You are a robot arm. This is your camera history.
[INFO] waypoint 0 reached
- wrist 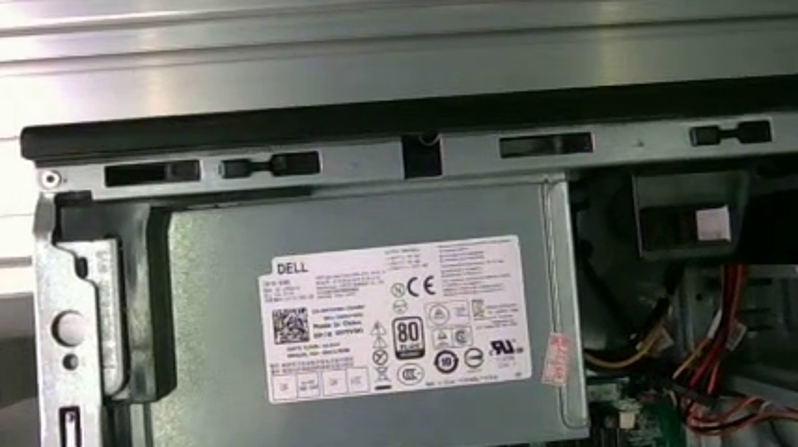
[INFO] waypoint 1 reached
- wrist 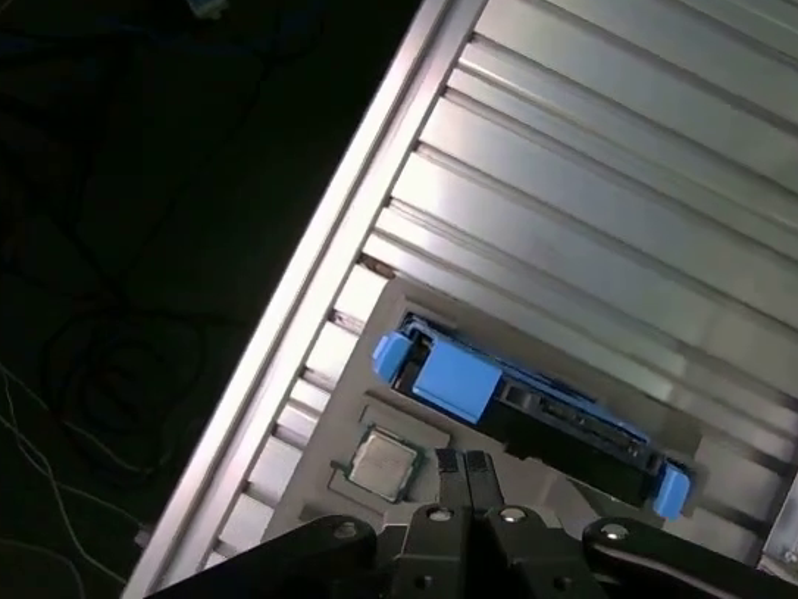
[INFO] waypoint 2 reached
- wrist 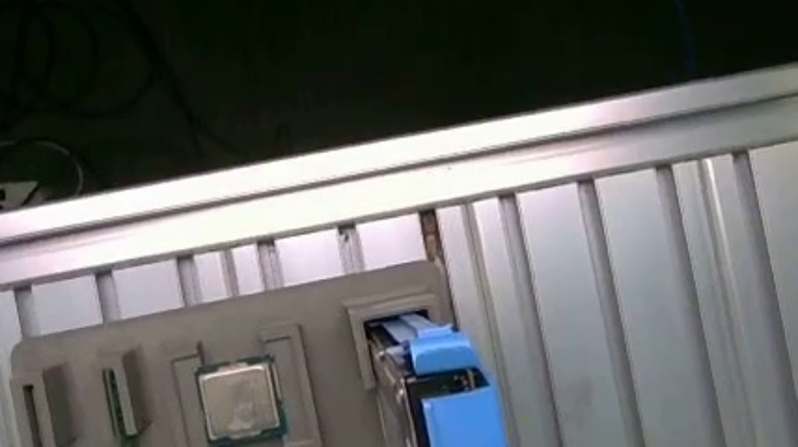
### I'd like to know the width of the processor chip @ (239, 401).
approximately 3.4 centimetres

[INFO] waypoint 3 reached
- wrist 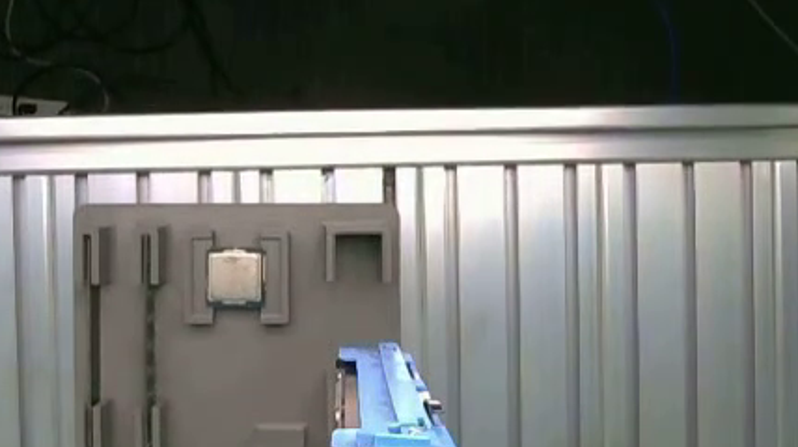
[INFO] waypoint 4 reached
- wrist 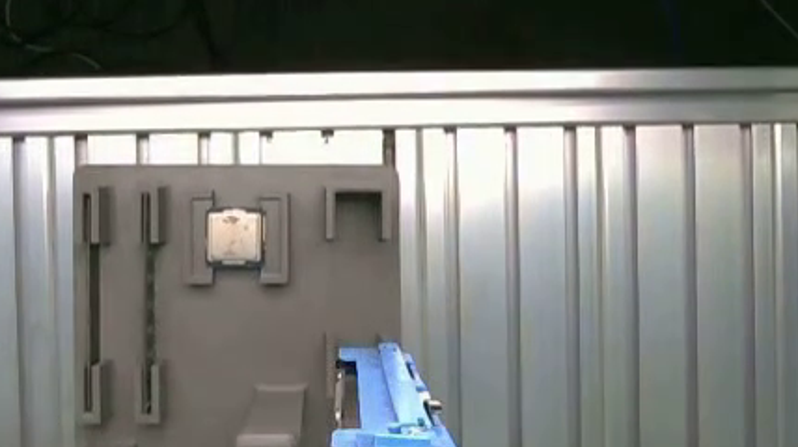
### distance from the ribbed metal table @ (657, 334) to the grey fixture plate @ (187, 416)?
approximately 31.0 centimetres

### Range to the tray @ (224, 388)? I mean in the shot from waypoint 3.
approximately 46.7 centimetres

